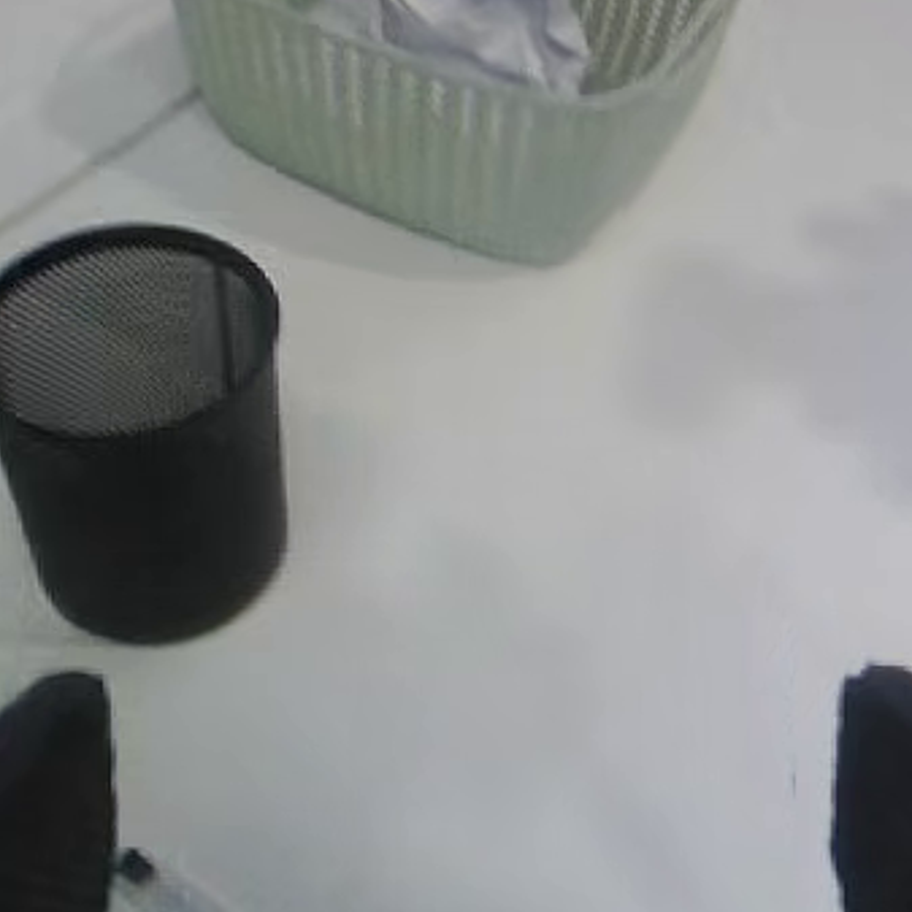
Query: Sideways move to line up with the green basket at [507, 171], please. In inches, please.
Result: Just about 0.6 inches to the right.
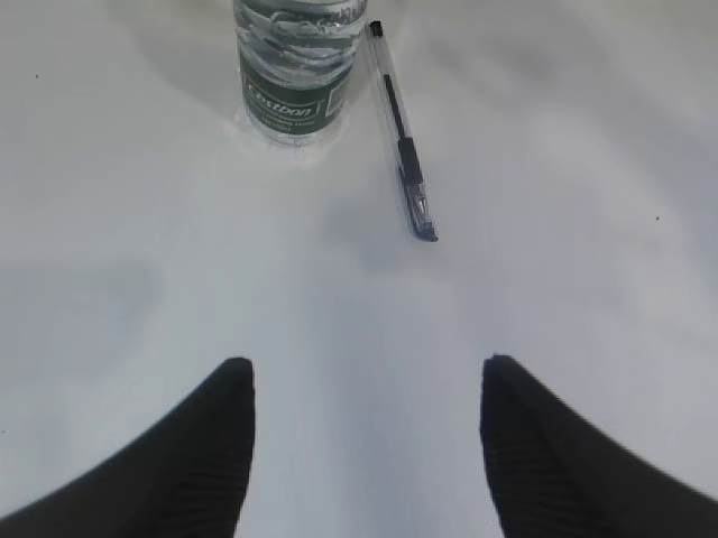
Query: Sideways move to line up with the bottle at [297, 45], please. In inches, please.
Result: Just about 1.2 inches to the left.
